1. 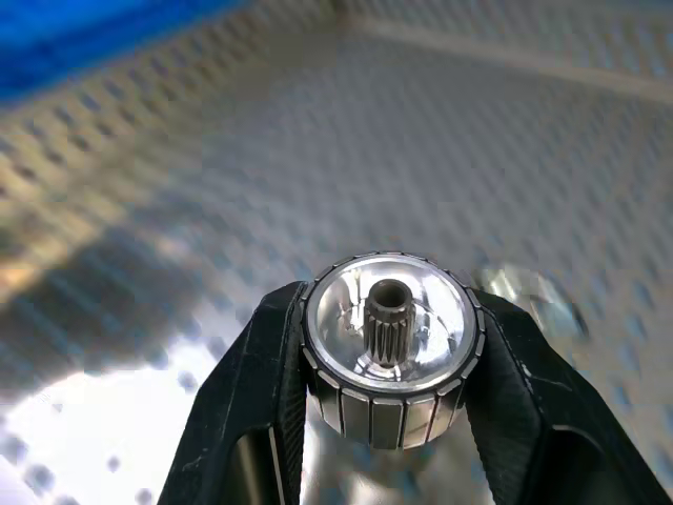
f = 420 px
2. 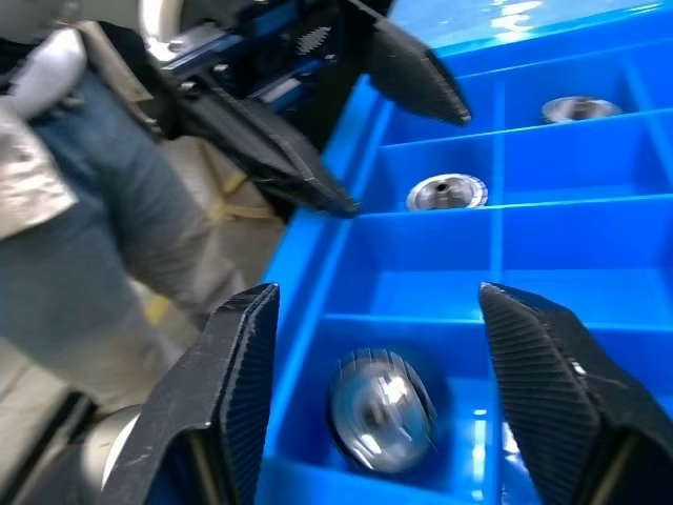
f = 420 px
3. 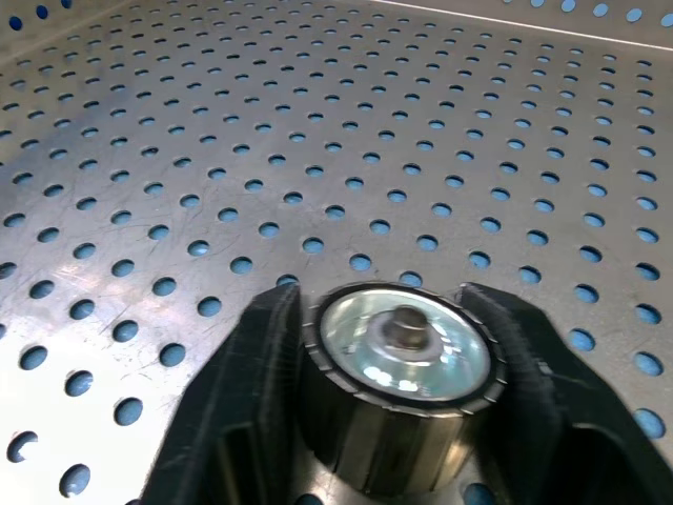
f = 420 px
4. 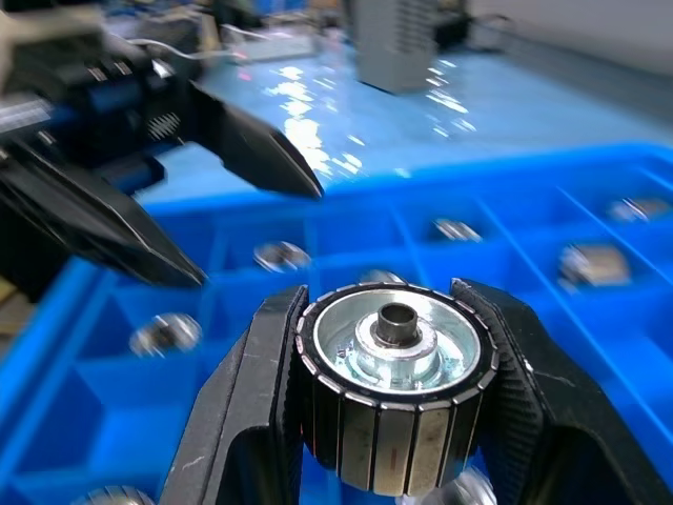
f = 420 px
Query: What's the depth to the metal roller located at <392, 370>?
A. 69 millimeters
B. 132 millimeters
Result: A.
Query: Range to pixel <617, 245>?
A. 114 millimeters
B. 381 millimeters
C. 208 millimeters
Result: C.
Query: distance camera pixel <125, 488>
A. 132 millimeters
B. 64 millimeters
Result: A.
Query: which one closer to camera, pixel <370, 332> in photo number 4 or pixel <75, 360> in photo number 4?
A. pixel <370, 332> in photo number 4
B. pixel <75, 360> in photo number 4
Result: A.
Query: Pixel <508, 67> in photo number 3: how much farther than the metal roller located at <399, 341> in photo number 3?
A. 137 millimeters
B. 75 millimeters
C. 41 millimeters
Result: A.
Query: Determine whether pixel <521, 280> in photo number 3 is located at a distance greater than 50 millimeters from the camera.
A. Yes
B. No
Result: A.
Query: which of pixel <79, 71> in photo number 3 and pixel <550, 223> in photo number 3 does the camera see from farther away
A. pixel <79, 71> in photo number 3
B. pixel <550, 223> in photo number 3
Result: A.
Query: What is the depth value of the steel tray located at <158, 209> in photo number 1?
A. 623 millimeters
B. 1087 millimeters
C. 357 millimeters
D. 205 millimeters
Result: D.
